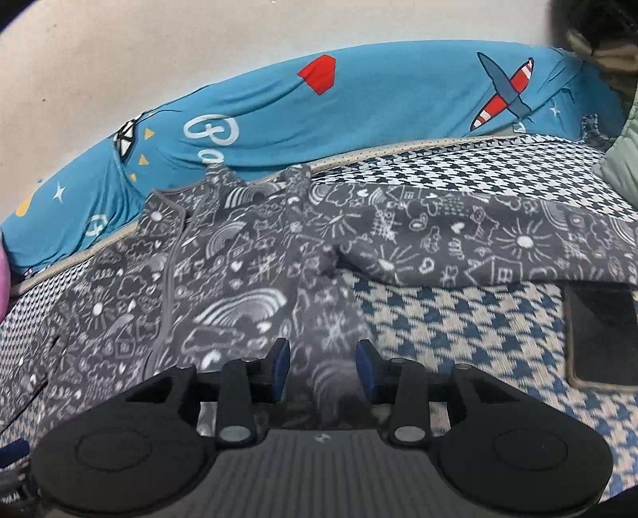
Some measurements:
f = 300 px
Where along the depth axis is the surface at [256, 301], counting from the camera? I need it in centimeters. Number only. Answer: 23.1
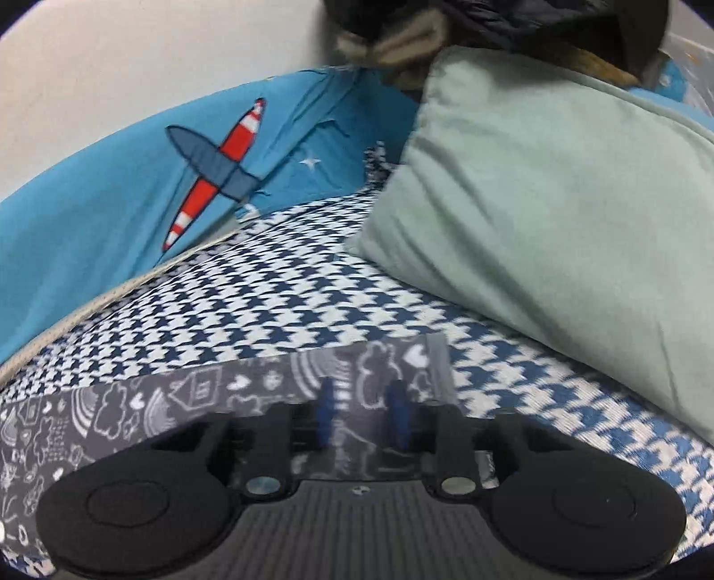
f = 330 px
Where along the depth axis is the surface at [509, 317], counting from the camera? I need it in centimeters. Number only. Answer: 17.2
